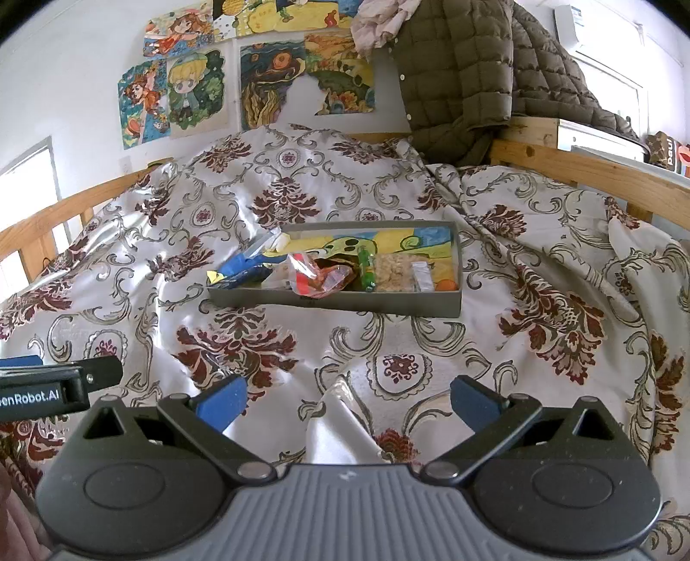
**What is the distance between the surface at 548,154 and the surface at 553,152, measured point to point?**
In the real scene, the surface at 548,154 and the surface at 553,152 are separated by 1.5 cm, point to point.

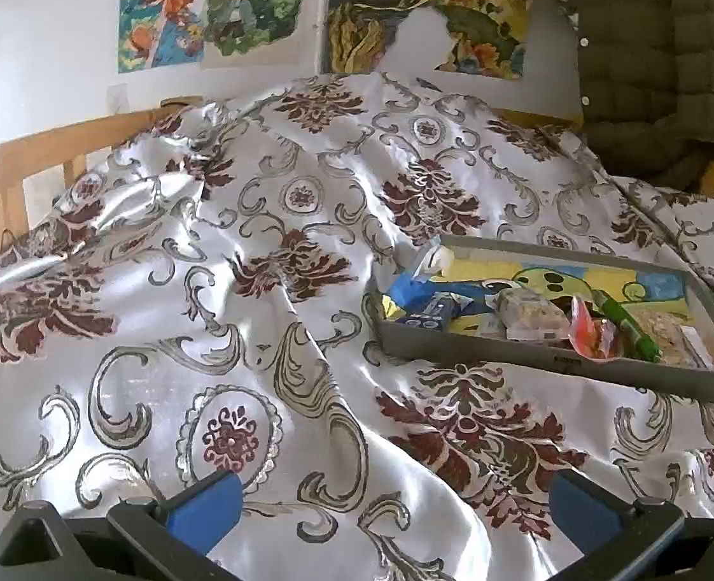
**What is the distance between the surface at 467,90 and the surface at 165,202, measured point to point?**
In the real scene, the surface at 467,90 and the surface at 165,202 are separated by 89.0 cm, point to point.

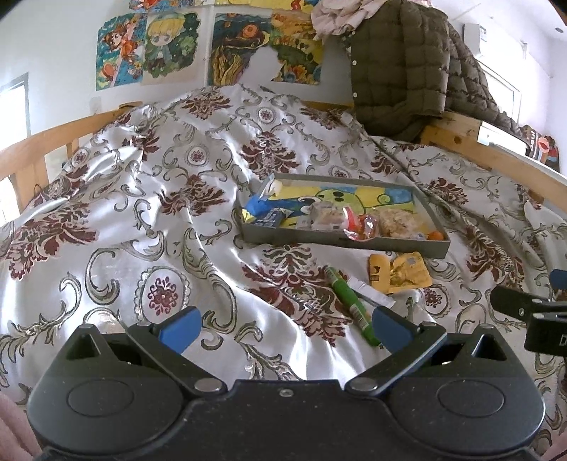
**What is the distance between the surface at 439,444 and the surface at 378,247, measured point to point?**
In the real scene, the surface at 439,444 and the surface at 378,247 are separated by 37.5 cm, point to point.

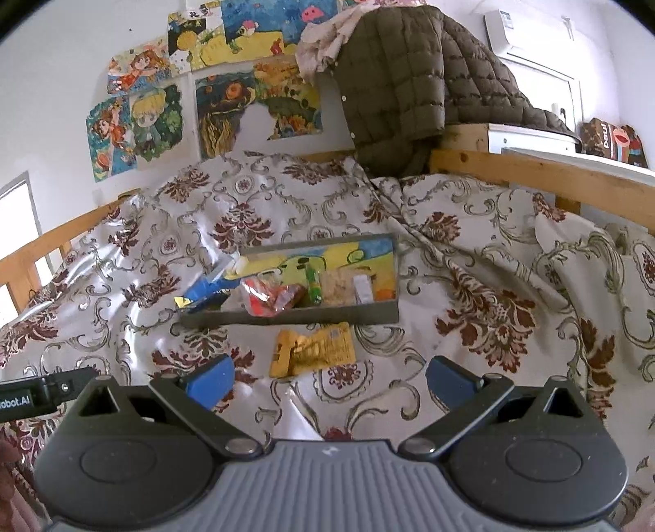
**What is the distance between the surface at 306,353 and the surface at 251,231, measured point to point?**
In the real scene, the surface at 306,353 and the surface at 251,231 are separated by 45.4 cm, point to point.

